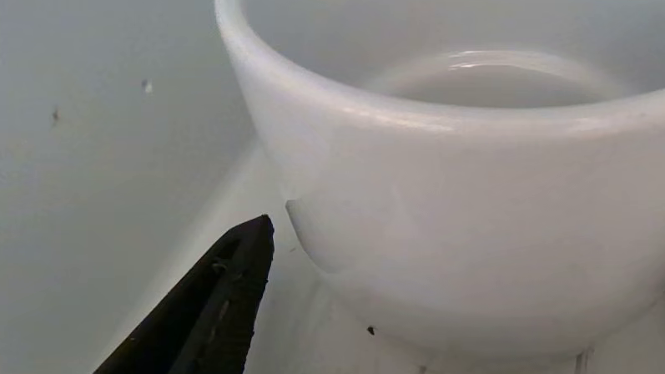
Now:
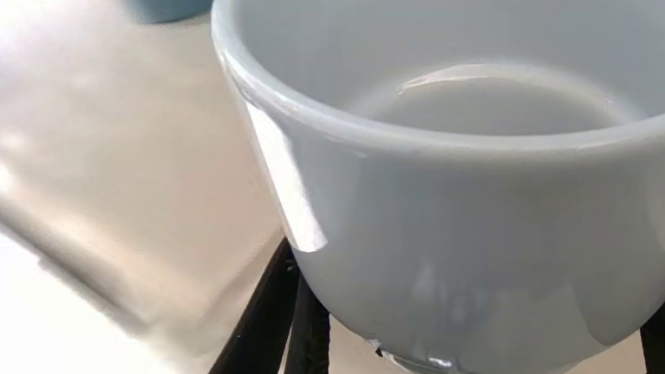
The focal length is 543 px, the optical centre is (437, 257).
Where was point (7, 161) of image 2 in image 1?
out of view
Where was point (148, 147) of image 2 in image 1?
out of view
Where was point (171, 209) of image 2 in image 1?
out of view
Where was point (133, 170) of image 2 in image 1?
out of view
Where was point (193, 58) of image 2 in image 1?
out of view
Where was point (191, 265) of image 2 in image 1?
out of view
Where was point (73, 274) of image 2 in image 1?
out of view
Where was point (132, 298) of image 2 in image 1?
out of view
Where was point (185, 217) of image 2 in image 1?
out of view
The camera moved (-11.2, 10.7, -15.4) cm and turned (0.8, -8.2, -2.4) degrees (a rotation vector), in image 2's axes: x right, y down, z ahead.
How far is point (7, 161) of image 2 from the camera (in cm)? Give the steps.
Match in image 1: out of view, so can't triangulate
Depth ≈ 47.0 cm
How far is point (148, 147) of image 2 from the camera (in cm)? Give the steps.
Match in image 1: out of view, so can't triangulate
Depth ≈ 43.5 cm
